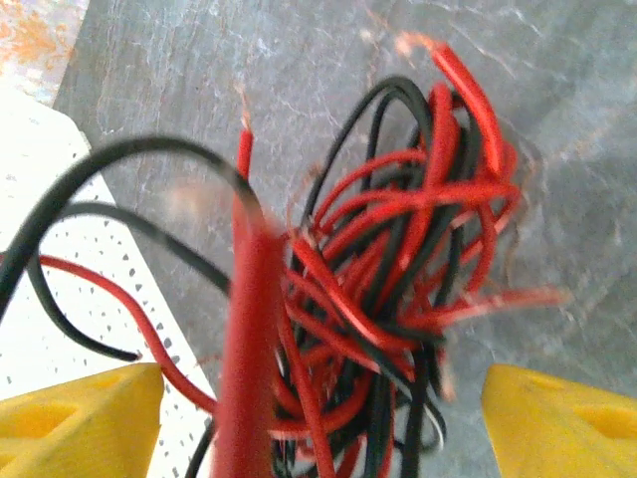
camera-to-point [179, 62] distance - 19.5cm.
point [138, 41] camera distance - 21.3cm.
front-most of point [519, 236], point [366, 136] - Point [519, 236].
distance camera to point [497, 312] - 12.0cm.
depth of point [554, 193] - 10.9cm.
